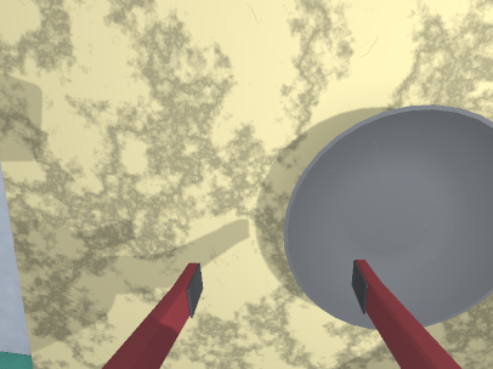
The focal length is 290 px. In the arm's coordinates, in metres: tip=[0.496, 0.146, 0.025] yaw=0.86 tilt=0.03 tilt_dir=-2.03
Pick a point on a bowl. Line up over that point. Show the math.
Bowl: at (412, 213)
Going straight down, the gripper lands at: (279, 196)
Error right in the image ≈ 0.114 m
Error up in the image ≈ -0.016 m
Image right, in the arm's axes = (cos(yaw), sin(yaw)) = (cos(0.86), sin(0.86)) = (0.652, 0.758)
Image up, in the arm's axes = (-sin(yaw), cos(yaw)) = (-0.758, 0.652)
Move = error right × image right + error up × image up = 0.114 × (0.652, 0.758) + (-0.016) × (-0.758, 0.652) = (0.086, 0.076) m
Goal = tip + move = (0.496, 0.146) + (0.086, 0.076) = (0.582, 0.222) m
Distance to move = √(0.086² + 0.076²) = 0.115 m
Lined up before the move (within 0.02 m)? 0.115 ≥ 0.02, so no
